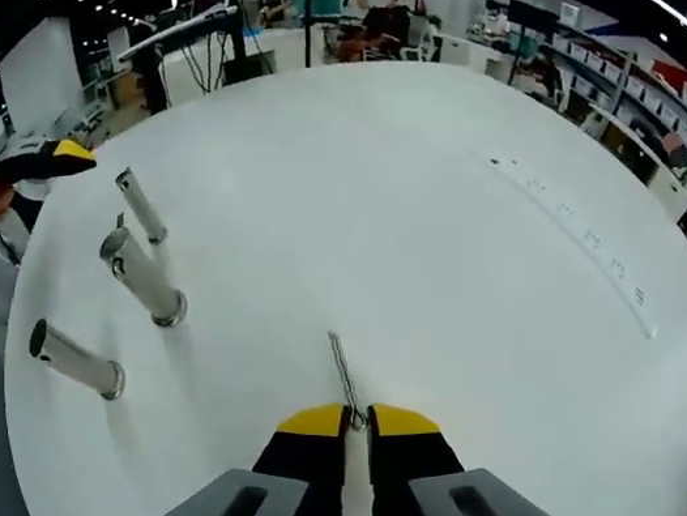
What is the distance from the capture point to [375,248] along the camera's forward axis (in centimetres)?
17.9

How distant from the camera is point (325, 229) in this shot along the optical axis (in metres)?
0.189

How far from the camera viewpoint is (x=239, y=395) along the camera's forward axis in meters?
0.118

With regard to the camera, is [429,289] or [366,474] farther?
[429,289]

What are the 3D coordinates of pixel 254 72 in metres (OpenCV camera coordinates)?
(-0.758, -1.615, 1.901)

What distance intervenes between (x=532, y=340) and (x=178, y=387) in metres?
0.210

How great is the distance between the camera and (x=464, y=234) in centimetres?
19.2

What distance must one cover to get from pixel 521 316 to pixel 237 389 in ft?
0.570

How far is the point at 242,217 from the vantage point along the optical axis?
197mm

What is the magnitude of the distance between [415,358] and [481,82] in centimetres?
76.8

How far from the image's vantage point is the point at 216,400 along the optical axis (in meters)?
0.115

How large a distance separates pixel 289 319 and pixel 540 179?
0.315 metres

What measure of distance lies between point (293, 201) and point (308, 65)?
1.796m

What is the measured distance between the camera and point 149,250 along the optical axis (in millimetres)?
177

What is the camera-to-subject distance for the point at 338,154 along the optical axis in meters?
0.254

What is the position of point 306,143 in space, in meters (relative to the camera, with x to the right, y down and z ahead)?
(-0.038, -0.120, 0.269)

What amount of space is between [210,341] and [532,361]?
0.188 meters

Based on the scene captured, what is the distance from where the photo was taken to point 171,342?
0.133 m

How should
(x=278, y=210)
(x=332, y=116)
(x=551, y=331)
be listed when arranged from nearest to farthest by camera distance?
(x=551, y=331), (x=278, y=210), (x=332, y=116)

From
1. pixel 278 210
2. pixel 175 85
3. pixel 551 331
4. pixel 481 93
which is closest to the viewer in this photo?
pixel 551 331

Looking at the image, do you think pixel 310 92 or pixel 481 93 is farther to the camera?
pixel 481 93

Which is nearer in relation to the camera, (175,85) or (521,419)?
(521,419)

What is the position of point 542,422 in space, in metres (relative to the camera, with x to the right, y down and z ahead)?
(0.115, 0.090, 0.106)
